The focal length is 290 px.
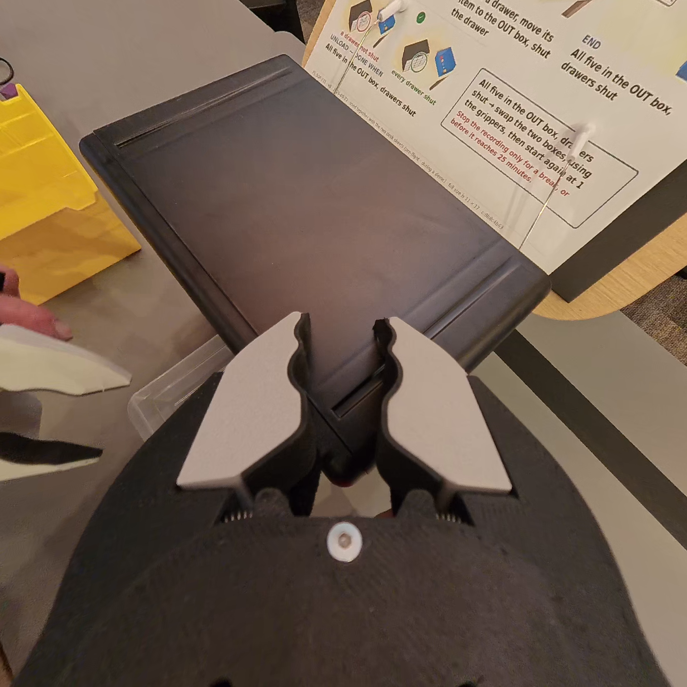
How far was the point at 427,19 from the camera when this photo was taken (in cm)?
21.4

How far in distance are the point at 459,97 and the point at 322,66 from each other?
13.3 cm

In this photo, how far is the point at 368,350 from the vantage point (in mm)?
142

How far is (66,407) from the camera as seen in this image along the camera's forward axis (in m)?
0.331

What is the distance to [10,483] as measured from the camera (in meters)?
0.303

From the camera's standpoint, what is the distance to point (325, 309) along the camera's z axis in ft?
0.486

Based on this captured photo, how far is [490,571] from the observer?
4.6 cm

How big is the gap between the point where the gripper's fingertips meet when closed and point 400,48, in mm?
241

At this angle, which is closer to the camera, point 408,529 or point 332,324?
point 408,529

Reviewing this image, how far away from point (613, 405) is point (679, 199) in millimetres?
284

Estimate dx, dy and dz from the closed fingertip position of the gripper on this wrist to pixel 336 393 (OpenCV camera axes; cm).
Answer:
(-0.4, 3.3, -0.9)

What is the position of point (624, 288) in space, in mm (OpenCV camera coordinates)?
(186, -37, 191)

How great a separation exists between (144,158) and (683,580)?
608mm

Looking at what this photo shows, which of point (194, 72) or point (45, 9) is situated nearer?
point (194, 72)

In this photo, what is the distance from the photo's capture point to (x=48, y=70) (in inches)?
20.65

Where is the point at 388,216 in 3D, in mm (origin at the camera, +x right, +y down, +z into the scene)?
(26, -75, 170)

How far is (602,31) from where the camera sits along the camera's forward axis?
0.171m

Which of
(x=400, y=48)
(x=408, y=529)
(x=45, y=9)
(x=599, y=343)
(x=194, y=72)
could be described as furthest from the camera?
(x=45, y=9)

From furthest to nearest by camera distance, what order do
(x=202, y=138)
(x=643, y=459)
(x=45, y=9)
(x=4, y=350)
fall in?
(x=45, y=9) > (x=643, y=459) > (x=202, y=138) > (x=4, y=350)

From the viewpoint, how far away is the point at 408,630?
0.132ft

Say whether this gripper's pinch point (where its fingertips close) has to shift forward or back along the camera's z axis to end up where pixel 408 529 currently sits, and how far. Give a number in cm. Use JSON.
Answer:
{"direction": "back", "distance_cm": 9.2}

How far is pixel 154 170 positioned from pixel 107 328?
280 mm

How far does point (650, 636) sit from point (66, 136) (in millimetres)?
997

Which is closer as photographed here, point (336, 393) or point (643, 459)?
point (336, 393)

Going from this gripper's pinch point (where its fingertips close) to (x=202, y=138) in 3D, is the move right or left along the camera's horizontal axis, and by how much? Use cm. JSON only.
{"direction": "left", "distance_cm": 9.0}

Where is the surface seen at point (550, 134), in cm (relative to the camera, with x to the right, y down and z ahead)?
(13.9, -14.0, 19.3)

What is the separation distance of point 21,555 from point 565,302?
538 mm
